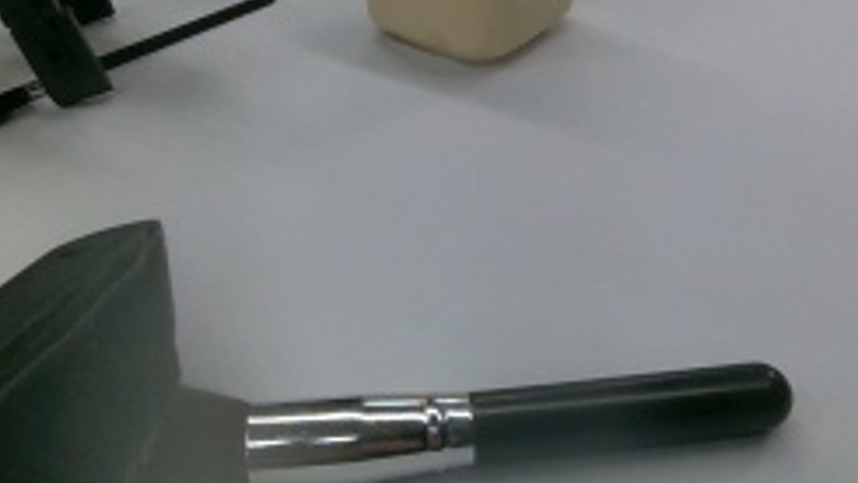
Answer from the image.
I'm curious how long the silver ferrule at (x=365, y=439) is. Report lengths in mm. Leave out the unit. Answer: 51
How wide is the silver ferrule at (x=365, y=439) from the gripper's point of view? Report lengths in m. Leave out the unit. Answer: 0.018
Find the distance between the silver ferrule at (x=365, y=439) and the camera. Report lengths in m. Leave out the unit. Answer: 0.173
